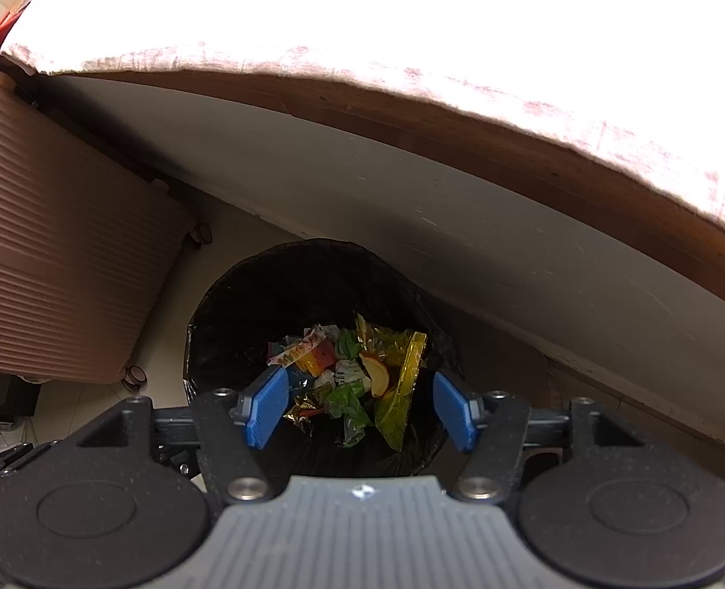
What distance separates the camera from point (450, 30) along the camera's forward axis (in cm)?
10.9

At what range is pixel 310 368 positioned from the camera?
19.22 inches

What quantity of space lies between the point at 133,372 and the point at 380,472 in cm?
73.7

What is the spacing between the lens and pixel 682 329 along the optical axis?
0.791 ft

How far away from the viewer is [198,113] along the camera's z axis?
1.147ft

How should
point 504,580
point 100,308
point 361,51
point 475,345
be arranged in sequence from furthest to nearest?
point 100,308 > point 475,345 > point 361,51 > point 504,580

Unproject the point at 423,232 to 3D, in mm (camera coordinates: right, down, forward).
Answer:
(59, -60, 378)

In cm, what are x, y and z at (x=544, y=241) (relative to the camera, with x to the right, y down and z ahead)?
(12.6, -3.6, 25.4)

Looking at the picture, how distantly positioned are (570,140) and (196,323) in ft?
1.377

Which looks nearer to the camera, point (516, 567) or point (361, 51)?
point (516, 567)

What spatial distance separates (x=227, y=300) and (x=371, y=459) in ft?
0.834

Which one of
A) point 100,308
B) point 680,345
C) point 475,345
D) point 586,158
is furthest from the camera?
point 100,308

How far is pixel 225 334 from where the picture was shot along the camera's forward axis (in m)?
0.463

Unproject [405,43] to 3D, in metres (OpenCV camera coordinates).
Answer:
(0.014, -0.083, 0.112)

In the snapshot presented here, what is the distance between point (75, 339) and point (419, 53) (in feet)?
2.828

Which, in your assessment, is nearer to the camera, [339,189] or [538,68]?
[538,68]

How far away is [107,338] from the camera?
757 mm

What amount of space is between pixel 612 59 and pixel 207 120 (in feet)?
1.244

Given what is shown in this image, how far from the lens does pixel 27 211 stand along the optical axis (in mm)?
475

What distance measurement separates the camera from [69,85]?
0.439m

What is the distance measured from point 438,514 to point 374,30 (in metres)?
0.141

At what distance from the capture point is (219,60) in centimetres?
13.8

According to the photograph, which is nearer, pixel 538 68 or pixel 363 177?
pixel 538 68
